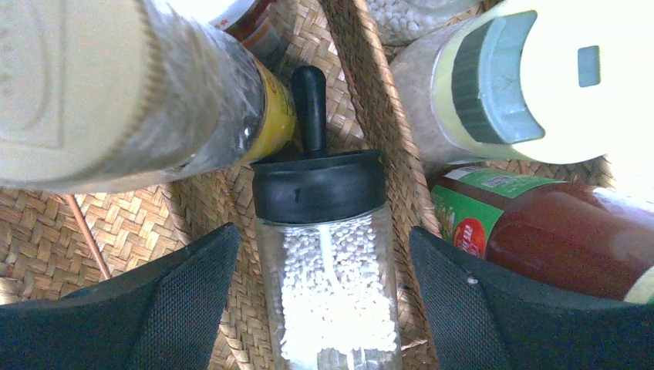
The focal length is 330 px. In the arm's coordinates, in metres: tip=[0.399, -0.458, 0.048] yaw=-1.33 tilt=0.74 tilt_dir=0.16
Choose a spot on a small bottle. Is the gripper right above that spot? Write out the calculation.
Small bottle: pixel (564, 231)
Where the gripper would land: (323, 230)
Gap right in the image ≈ 0.066 m
Gap up in the image ≈ 0.014 m
Image right, in the arm's axes = (cos(yaw), sin(yaw)) = (cos(-1.33), sin(-1.33)) = (0.238, -0.971)
Image up, in the arm's axes = (-sin(yaw), cos(yaw)) = (0.971, 0.238)
Move = gap right × image right + gap up × image up = 0.066 × (0.238, -0.971) + 0.014 × (0.971, 0.238) = (0.029, -0.061) m
Goal = tip + move = (0.399, -0.458) + (0.029, -0.061) = (0.428, -0.519) m
Length of the move = √(0.029² + (-0.061)²) = 0.068 m
Lined up (within 0.02 m)? 0.068 ≥ 0.02, so no
